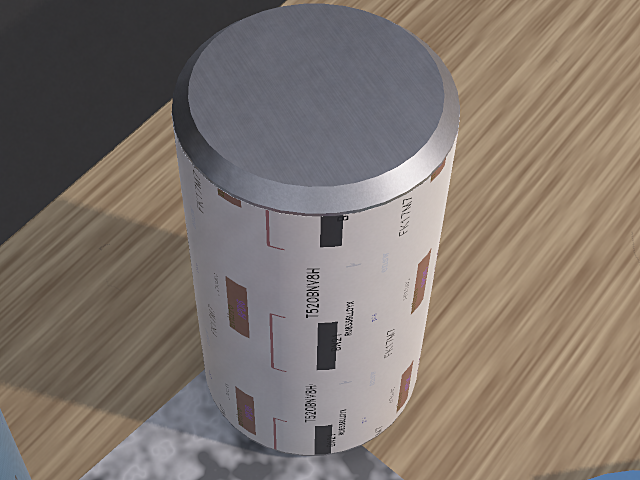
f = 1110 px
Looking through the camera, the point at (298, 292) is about twenty-six centimetres away.
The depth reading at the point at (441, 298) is thirty-six centimetres.
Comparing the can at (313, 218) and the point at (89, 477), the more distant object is the point at (89, 477).
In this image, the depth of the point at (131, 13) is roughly seventy-eight centimetres.
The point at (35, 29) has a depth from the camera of seventy-one centimetres.
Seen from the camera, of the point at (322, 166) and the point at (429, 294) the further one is the point at (429, 294).
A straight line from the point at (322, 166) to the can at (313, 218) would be one centimetre long.
